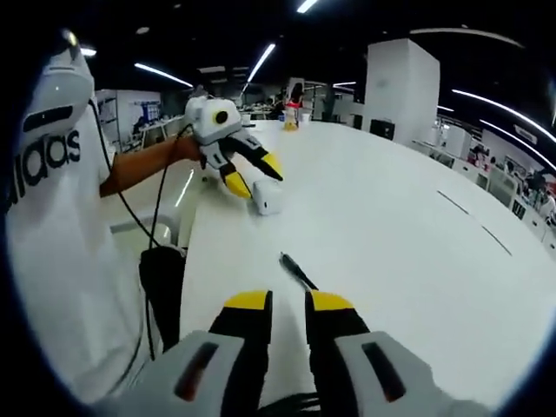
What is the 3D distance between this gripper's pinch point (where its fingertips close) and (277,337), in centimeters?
4.8

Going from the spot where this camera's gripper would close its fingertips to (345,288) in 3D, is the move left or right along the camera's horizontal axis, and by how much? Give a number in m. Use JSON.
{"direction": "right", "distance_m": 0.045}

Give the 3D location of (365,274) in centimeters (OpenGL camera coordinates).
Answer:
(8.3, -6.7, -17.7)

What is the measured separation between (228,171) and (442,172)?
0.904 metres

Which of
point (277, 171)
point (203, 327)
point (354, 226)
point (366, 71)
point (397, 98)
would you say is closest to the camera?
point (203, 327)

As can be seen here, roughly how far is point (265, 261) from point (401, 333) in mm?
157

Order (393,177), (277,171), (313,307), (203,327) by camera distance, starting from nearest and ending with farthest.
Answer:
(313,307) < (203,327) < (277,171) < (393,177)

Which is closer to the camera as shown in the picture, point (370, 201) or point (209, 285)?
point (209, 285)

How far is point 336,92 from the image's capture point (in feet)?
15.150

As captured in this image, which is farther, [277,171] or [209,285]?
[277,171]

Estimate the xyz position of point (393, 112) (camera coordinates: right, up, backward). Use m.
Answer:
(1.754, 1.671, -2.353)

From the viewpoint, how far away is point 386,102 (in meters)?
2.415

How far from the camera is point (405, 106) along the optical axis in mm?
2090

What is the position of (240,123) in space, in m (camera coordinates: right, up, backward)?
(-0.084, 0.157, -0.290)

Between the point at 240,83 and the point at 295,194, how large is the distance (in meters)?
6.308

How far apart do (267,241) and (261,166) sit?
0.426ft

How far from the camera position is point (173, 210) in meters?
0.408

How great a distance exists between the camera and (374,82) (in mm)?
2488

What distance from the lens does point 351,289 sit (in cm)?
16.2

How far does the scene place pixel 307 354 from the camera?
0.356ft

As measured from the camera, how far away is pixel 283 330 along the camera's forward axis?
0.126 metres

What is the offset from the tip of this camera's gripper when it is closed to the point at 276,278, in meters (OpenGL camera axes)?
(-0.022, -0.009, -0.044)

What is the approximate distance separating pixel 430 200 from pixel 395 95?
301.4 centimetres

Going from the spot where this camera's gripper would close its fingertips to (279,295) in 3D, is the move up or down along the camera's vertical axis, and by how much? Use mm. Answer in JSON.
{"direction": "down", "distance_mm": 20}

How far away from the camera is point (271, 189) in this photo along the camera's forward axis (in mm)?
250

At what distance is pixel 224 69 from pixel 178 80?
5.303 feet

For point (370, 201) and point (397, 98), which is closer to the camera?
point (370, 201)
